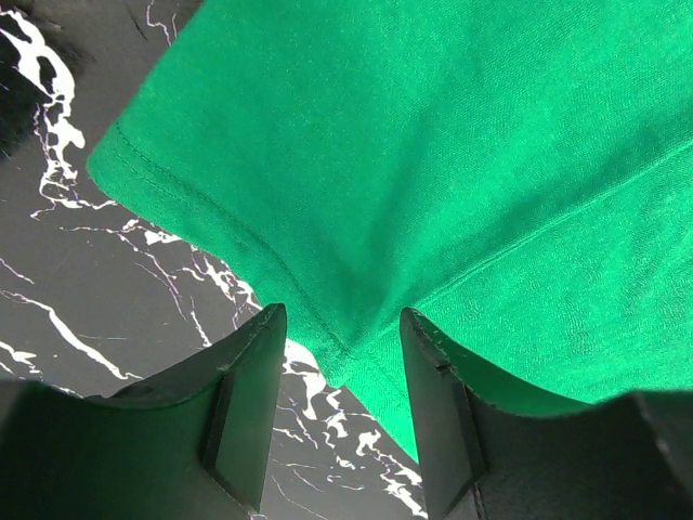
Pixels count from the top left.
Operator: Estimate, in the real 3D scene, the distance from point (217, 376) to the green shirt seen at (433, 163). No need to be exact. Tell me briefly.
Robot: It's about 97 mm.
Operator: Estimate, in the real 3D scene, the distance from point (12, 218) to point (401, 36). No need to be exact. Tell me briefly.
Robot: It's about 167 mm.
Operator: Estimate, in the real 3D scene, the distance from point (211, 143) to point (356, 343). No need to be exact. Tell me briefly.
Robot: It's about 98 mm.
Operator: Estimate, in the real 3D scene, the distance from point (641, 246) to point (421, 100). No need to be exact. Tell me briefly.
Robot: It's about 95 mm.
Operator: In this picture, how far from the camera is point (421, 100)? No need to be exact. Tell me briefly.
Robot: 131 mm or so.
Operator: From the camera's viewpoint, is point (401, 36) closer in than point (12, 218)? Write 1 for yes and 0 for no.
Robot: 1
Operator: Give me the range from the camera to the green shirt seen at (433, 163). No need to be exact. Tell me briefly.
Robot: It's roughly 141 mm from the lens.
Operator: Identify whichever of point (217, 376) and point (211, 143) lies farther from the camera. Tell me briefly.
Robot: The more distant is point (211, 143).
